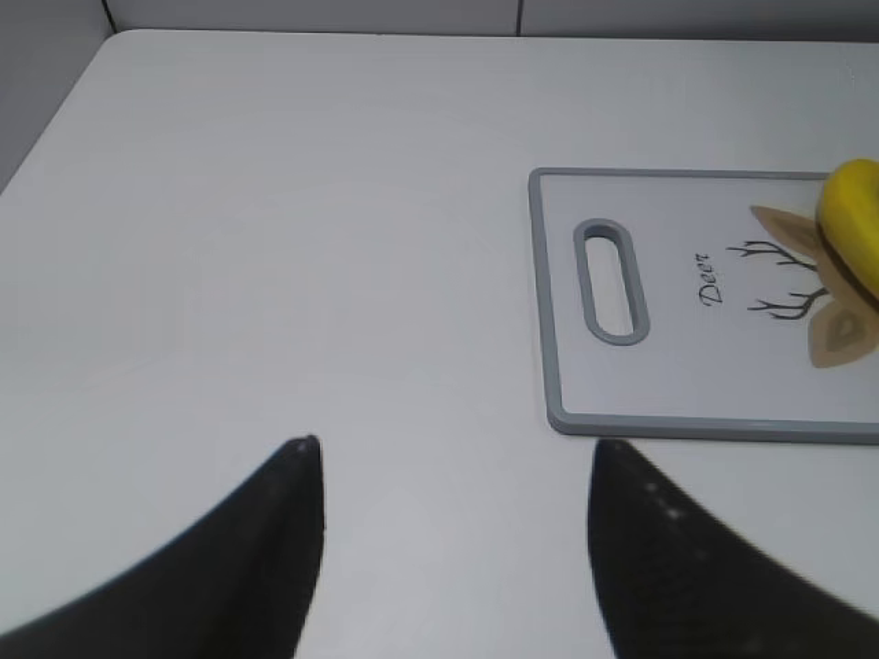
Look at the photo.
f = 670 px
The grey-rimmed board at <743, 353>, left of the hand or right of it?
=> right
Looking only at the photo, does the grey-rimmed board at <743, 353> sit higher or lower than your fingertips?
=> higher
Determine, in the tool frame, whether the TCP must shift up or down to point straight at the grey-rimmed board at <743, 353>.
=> down
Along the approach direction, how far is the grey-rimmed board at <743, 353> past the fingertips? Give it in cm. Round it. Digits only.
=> 27
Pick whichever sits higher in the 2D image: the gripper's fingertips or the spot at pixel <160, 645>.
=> the gripper's fingertips
